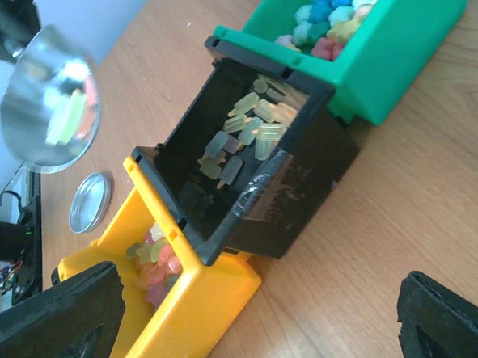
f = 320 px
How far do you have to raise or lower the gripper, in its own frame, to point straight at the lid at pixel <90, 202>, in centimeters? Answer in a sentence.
The TCP, moving up or down in the tool frame to center on the lid at pixel <90, 202>, needs to go 16.0 cm down.
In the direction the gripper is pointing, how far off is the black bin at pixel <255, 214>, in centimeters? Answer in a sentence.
The along-axis distance from the fingertips to the black bin at pixel <255, 214> works out to 8.2 cm.
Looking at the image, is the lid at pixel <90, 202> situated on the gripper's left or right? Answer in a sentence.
Relative to my fingers, the lid at pixel <90, 202> is on my left.
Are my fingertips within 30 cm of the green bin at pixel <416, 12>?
yes
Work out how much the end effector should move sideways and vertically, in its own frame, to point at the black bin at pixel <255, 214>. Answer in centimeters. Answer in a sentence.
To center the black bin at pixel <255, 214> on the tool axis, the gripper moves 0.4 cm left and 2.9 cm down.
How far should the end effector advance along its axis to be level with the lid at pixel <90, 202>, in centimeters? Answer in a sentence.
The approach depth from the fingertips to the lid at pixel <90, 202> is about 31.0 cm.
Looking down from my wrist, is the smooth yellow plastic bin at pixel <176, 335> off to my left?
yes
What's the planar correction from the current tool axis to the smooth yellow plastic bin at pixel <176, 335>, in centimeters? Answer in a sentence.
The alignment correction needed for the smooth yellow plastic bin at pixel <176, 335> in gripper coordinates is 5.4 cm left and 10.6 cm down.
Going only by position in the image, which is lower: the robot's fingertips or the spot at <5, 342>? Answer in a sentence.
In the image, the spot at <5, 342> appears lower than the robot's fingertips.
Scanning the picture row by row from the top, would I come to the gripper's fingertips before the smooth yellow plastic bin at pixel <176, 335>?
Yes.
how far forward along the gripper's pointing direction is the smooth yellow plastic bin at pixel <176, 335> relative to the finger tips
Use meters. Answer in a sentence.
The axial distance from the jaws to the smooth yellow plastic bin at pixel <176, 335> is 0.062 m.
